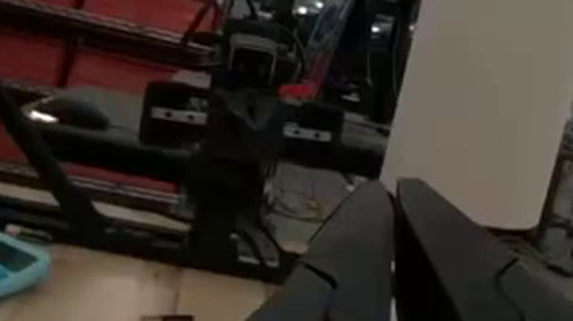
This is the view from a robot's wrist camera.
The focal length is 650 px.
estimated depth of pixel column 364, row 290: 70 mm
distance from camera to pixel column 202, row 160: 763 mm
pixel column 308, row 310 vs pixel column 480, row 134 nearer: Pixel column 308, row 310
